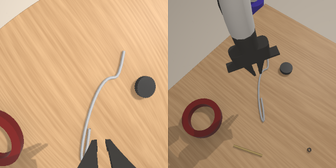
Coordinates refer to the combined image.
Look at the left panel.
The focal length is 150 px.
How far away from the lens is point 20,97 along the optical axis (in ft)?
0.807

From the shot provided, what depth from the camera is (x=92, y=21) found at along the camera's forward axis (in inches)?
9.72

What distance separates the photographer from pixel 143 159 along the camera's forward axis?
28.8 centimetres

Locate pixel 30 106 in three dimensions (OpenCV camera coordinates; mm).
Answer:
(-95, 38, 249)

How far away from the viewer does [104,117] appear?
0.874ft

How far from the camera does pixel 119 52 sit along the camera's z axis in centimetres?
25.8

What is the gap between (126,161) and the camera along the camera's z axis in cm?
10.8

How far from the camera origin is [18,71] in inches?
9.51

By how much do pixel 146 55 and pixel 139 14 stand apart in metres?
0.082

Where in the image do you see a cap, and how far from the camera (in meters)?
[145, 87], 0.257 meters

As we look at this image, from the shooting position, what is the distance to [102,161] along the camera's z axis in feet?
0.904

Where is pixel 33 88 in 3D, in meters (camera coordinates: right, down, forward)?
(-0.088, 0.007, 0.247)

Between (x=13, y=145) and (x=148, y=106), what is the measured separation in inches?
10.47
